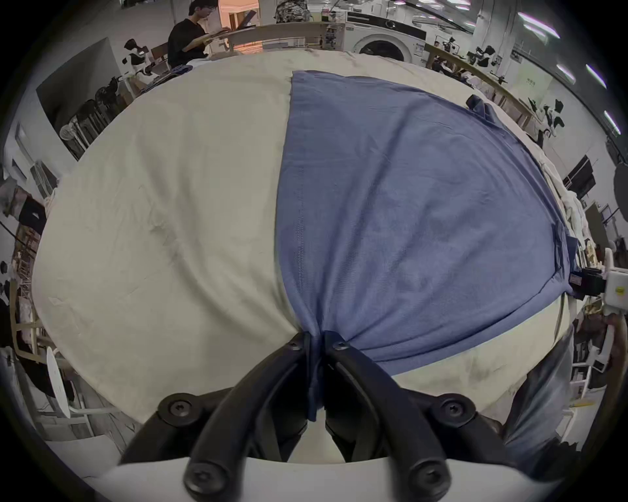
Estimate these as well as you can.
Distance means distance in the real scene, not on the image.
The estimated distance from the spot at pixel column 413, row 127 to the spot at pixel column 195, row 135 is 12.3 inches.
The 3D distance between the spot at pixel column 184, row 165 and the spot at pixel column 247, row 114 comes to 4.5 inches.
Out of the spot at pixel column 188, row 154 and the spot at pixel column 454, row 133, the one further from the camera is the spot at pixel column 454, row 133.
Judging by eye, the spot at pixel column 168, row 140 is 7.3 inches from the camera.
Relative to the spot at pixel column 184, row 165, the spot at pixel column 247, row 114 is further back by 1.2 inches.
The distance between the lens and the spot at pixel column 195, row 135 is 7.4 inches.
